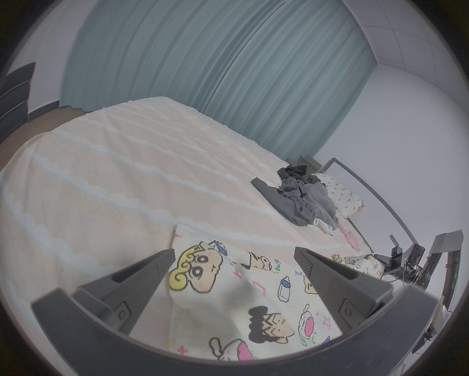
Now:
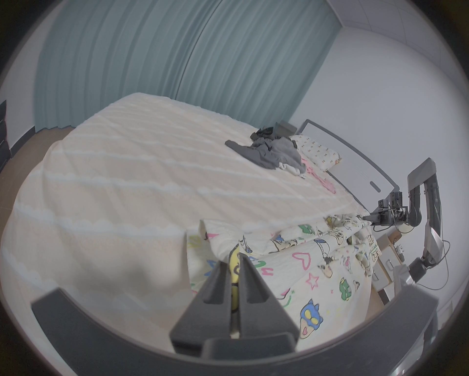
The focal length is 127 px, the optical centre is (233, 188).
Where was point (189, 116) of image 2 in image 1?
[213, 134]
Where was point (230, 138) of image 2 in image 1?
[257, 173]
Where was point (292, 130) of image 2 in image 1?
[316, 167]
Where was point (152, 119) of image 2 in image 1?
[164, 130]
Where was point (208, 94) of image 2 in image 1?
[238, 115]
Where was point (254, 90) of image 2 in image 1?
[285, 119]
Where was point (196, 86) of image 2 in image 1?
[227, 103]
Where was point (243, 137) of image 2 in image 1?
[271, 173]
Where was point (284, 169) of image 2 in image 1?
[316, 224]
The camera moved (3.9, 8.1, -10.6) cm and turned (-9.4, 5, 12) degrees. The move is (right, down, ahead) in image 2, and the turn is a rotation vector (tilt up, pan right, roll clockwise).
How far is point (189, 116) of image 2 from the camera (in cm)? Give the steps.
In image 1: (213, 134)
Lens distortion: too large to triangulate
Depth by eye ≈ 55.7 cm
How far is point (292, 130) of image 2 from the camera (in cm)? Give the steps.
In image 1: (316, 167)
Lens distortion: too large to triangulate
Depth by eye ≈ 165.8 cm
